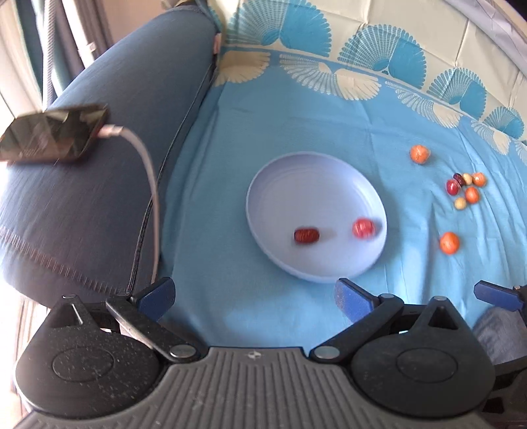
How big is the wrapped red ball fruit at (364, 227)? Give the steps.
Physical size ≈ 2.8 cm
Edges: (364, 217), (364, 239)
Apparent size = 239 - 217 = 22 px
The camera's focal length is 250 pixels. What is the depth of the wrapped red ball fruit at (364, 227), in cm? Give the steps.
Depth = focal length × physical size / apparent size = 250 × 2.8 / 22 = 31.8 cm
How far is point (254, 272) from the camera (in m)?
0.28
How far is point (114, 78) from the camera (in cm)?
23.7
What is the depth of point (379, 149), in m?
0.41
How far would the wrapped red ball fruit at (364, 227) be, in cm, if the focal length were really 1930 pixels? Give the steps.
Depth = focal length × physical size / apparent size = 1930 × 2.8 / 22 = 245.6 cm
